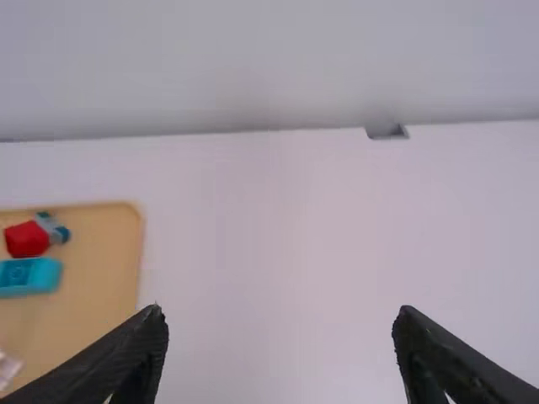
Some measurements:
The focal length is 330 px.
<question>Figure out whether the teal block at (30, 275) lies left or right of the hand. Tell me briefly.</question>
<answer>Confirmed: left.</answer>
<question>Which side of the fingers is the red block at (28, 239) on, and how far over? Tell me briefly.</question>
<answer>Close to 26.4 cm left.</answer>
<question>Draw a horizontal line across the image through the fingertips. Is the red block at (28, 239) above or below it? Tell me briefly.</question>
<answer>In the image, the red block at (28, 239) is above the fingertips.</answer>
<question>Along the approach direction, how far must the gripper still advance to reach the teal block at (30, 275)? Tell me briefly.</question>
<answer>I'd say 19.2 cm.</answer>
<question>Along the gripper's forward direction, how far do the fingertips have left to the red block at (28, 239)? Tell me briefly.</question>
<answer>The red block at (28, 239) is 22.4 cm ahead.</answer>
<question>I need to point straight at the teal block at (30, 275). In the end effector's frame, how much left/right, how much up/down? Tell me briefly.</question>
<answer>Move 24.7 cm left and 13.5 cm down.</answer>
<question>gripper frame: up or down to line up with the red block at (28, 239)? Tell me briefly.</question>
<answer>It's down.</answer>
